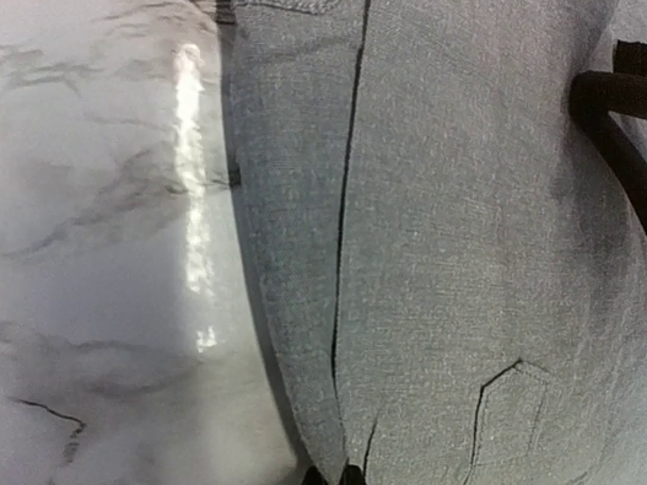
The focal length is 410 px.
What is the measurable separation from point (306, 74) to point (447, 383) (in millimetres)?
81

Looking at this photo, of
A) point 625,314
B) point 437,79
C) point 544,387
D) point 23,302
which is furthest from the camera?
point 625,314

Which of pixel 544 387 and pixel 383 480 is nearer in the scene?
pixel 383 480

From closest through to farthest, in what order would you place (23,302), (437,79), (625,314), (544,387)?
(23,302), (437,79), (544,387), (625,314)

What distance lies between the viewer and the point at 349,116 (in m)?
0.08

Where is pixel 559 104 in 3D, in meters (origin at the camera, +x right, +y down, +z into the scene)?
(0.074, -0.045, 0.112)

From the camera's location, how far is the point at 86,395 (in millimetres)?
70

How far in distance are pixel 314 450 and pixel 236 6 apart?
0.10 metres

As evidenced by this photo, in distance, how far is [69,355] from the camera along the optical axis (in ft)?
0.22

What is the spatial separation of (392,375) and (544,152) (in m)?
0.08

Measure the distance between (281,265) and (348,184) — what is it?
0.84 inches

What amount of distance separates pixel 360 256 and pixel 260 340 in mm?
27

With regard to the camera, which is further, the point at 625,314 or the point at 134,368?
the point at 625,314

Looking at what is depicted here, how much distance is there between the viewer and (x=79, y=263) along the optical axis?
0.225 feet

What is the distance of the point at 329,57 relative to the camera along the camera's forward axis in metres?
0.08

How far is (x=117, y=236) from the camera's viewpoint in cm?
7.1

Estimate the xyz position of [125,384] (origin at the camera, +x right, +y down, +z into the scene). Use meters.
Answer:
(-0.040, 0.028, 0.073)

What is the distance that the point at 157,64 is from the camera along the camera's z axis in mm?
72

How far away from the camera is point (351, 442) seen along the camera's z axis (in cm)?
8.8

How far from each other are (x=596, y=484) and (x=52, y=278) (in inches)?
9.32

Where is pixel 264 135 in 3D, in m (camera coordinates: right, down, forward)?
(-0.011, -0.021, 0.078)

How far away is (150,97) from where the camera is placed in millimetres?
72

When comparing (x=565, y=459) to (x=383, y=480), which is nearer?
(x=383, y=480)
